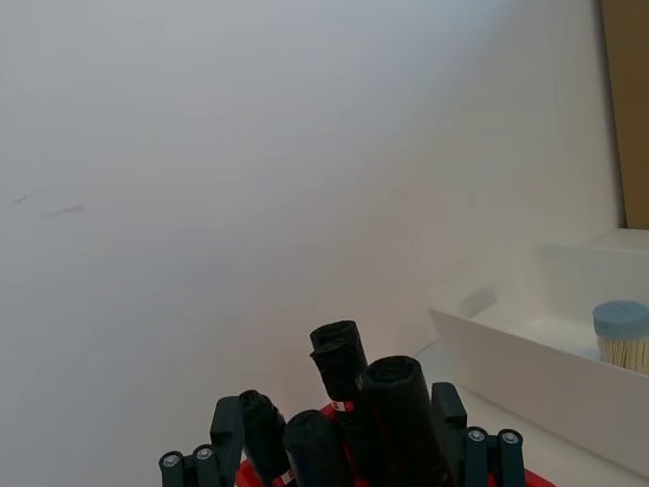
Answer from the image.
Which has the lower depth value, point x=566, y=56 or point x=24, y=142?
point x=24, y=142

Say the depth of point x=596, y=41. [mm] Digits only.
789

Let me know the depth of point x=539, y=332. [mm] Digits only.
628

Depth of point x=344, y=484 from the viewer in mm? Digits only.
323

